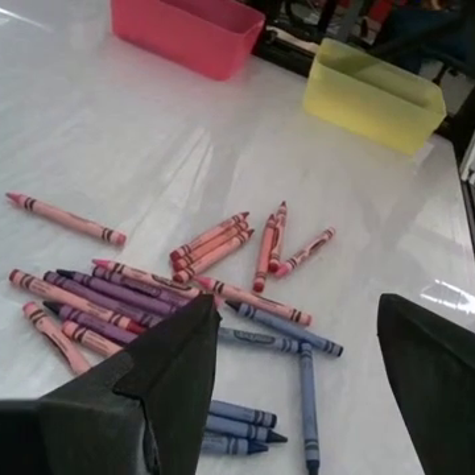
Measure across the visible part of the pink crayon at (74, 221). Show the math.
Physical size: about 9.4 cm
Opposite edges: (7, 195), (124, 241)
Apparent size = sqrt((124 - 7)^2 + (241 - 195)^2) = 126 px
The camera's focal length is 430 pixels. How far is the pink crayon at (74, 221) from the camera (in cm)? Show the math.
Depth = focal length * physical size / apparent size = 430 * 9.4 / 126 = 32.1 cm
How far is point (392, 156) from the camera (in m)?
0.58
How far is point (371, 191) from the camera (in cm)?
49.7
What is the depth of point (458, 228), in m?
0.50
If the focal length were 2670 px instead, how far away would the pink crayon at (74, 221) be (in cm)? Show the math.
Depth = focal length * physical size / apparent size = 2670 * 9.4 / 126 = 199.2 cm
